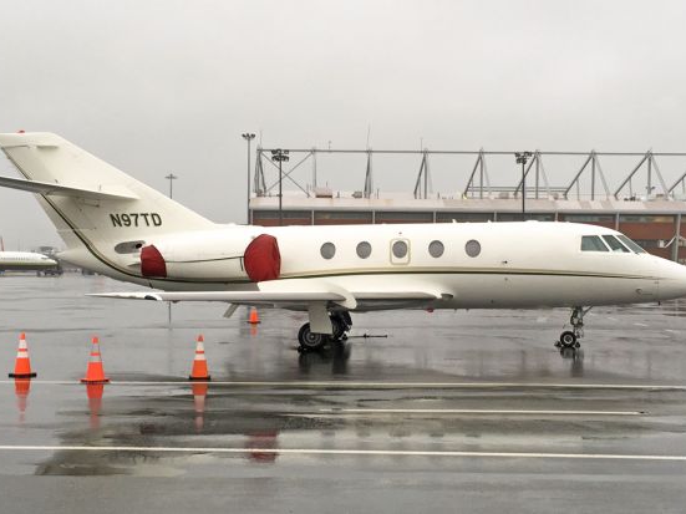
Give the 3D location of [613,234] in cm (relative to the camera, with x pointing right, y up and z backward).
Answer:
(611, 51, -1809)

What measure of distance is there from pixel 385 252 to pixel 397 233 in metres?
0.54

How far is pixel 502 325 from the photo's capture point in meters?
25.1

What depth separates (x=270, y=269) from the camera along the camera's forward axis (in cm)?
1811

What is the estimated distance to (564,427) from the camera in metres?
9.48

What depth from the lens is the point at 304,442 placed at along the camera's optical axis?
8586mm

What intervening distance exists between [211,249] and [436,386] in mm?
7593

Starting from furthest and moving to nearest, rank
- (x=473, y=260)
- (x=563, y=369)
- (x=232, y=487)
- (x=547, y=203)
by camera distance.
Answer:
1. (x=547, y=203)
2. (x=473, y=260)
3. (x=563, y=369)
4. (x=232, y=487)

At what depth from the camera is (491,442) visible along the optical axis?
28.4ft

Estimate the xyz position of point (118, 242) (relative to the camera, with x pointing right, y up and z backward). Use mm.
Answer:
(-5425, 361, -19077)

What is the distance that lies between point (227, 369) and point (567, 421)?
6905 mm

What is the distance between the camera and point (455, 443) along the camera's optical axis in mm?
8579

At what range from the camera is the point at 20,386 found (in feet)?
40.8

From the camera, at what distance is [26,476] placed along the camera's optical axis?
7228mm

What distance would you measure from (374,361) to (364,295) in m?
1.68

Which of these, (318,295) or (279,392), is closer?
(279,392)

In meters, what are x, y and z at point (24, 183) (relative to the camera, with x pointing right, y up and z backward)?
(-6.99, 1.61, -17.23)

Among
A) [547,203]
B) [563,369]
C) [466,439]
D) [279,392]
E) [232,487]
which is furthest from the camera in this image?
[547,203]

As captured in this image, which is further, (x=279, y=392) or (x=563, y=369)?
(x=563, y=369)

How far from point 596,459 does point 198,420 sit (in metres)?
4.69

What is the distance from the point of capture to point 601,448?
843 cm

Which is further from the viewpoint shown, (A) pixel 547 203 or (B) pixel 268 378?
(A) pixel 547 203

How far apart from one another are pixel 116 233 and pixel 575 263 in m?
10.7
